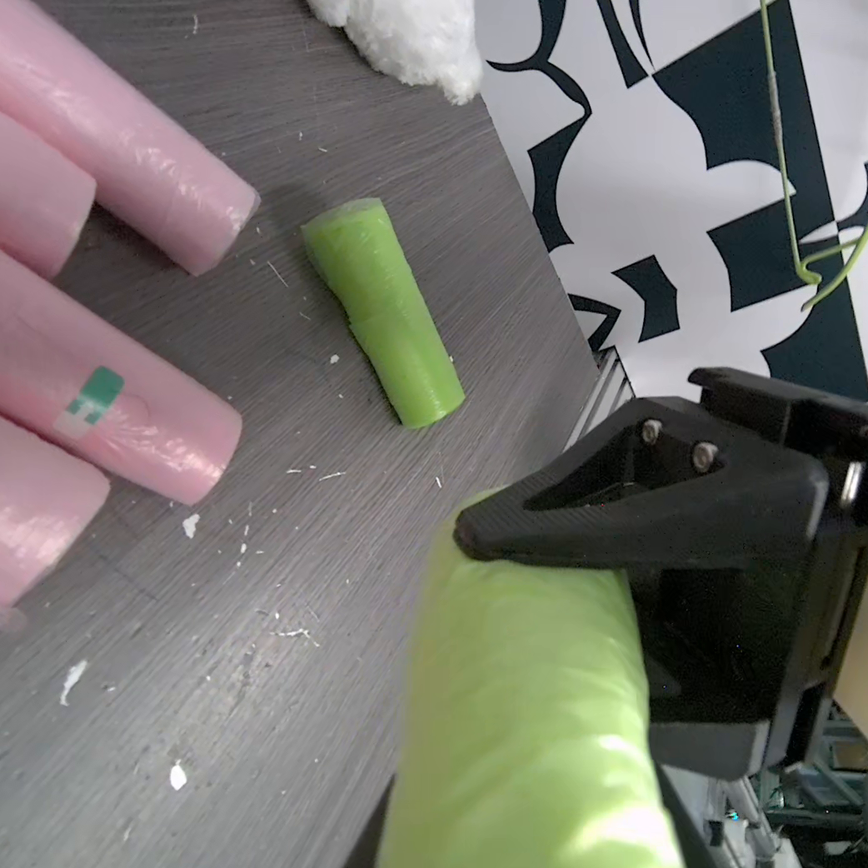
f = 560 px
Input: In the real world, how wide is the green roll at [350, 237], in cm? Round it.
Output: I'd estimate 5 centimetres.
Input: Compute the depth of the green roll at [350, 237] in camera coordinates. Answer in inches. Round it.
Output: It's about 13 inches away.
